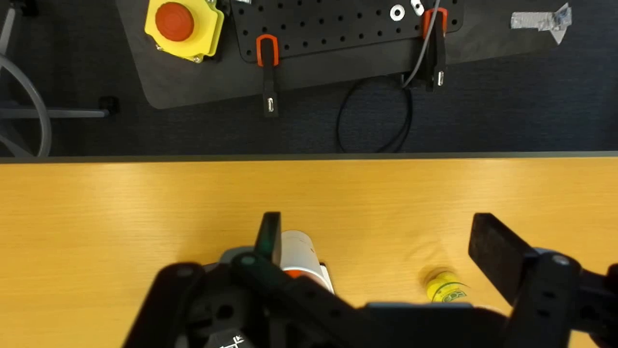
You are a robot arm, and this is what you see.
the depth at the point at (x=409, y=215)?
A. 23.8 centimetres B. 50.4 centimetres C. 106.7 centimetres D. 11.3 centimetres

B.

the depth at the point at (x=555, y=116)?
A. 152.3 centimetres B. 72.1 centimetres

A.

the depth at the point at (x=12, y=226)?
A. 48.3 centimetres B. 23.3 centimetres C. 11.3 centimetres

A.

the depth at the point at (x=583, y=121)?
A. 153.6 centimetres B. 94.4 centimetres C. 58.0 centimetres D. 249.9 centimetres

A.

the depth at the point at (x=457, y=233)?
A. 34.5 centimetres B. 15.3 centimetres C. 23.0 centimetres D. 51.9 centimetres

D.

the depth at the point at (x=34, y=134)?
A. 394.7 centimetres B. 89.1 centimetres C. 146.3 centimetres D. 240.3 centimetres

C.

